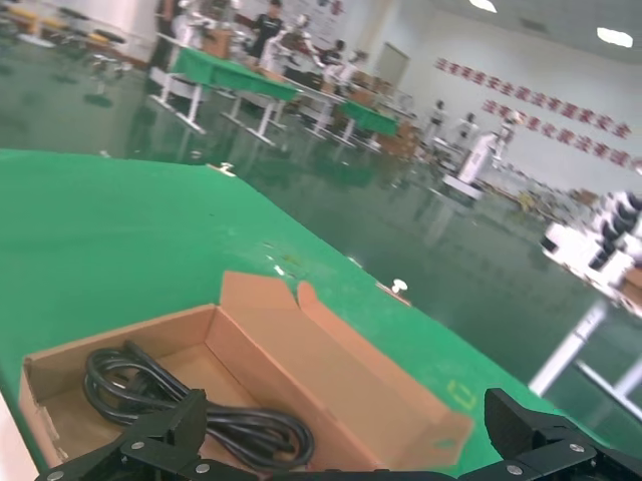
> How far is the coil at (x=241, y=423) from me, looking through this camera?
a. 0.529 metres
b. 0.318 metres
b
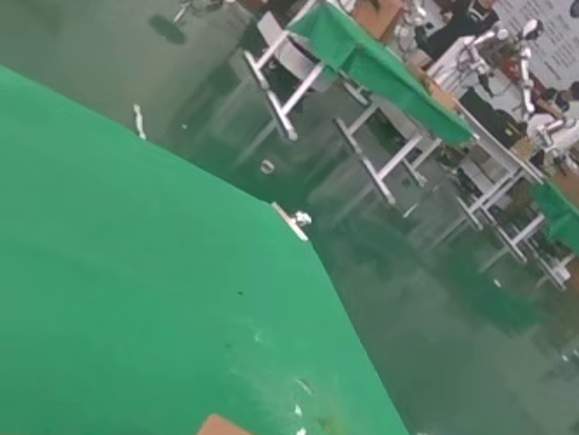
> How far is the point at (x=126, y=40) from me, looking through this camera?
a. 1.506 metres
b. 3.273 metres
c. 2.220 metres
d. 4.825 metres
b
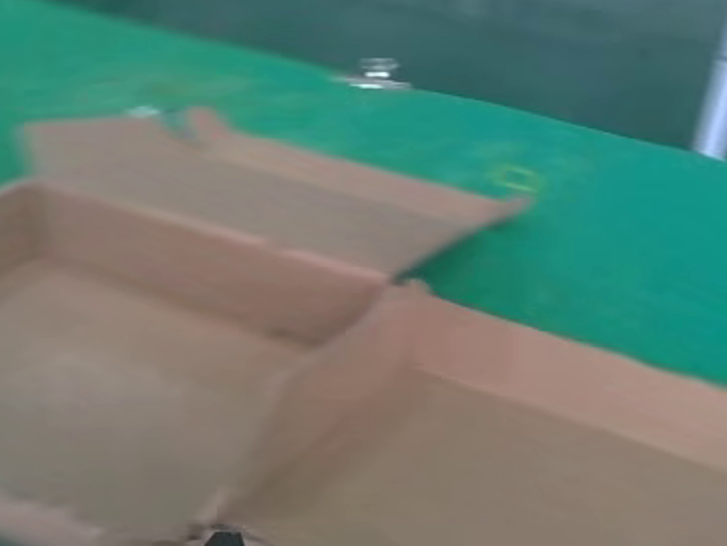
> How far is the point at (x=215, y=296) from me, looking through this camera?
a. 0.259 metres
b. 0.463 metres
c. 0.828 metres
b
